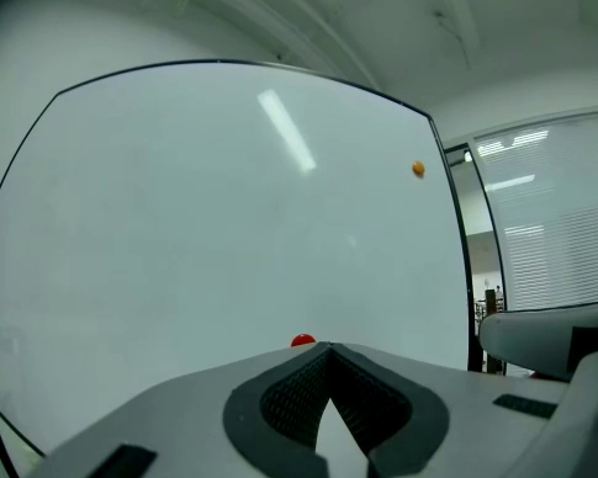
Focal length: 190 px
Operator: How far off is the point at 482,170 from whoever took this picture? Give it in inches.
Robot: It's about 36.5in away.
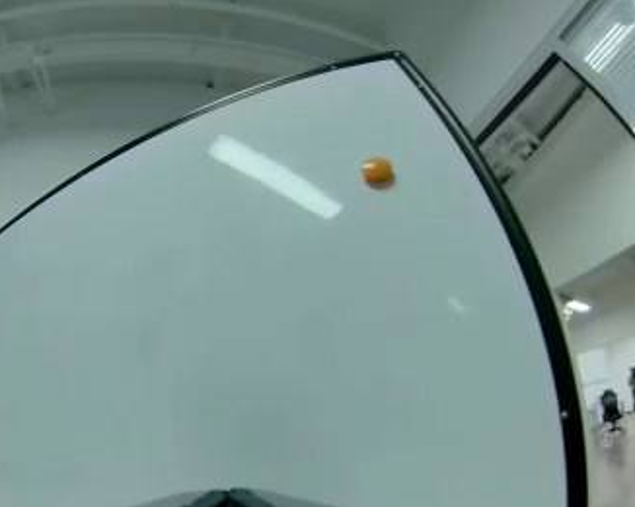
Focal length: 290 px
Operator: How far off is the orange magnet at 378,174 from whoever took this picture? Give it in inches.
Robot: It's about 11.9in away.
